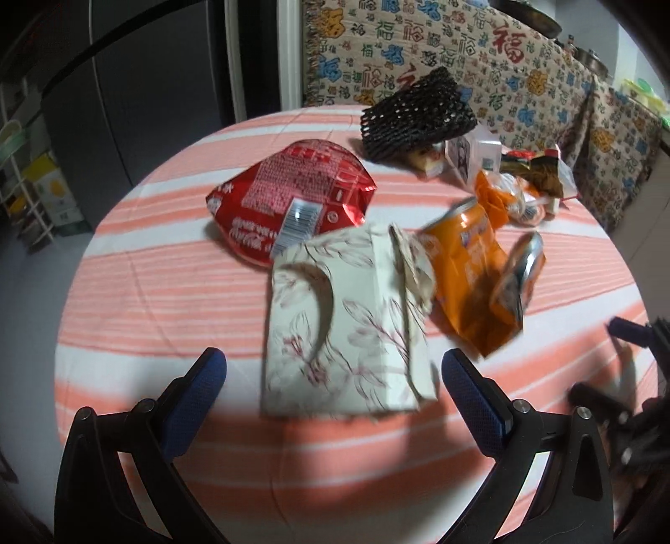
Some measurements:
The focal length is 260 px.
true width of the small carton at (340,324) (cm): 7
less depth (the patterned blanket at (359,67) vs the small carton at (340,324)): small carton
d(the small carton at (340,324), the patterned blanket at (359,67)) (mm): 686
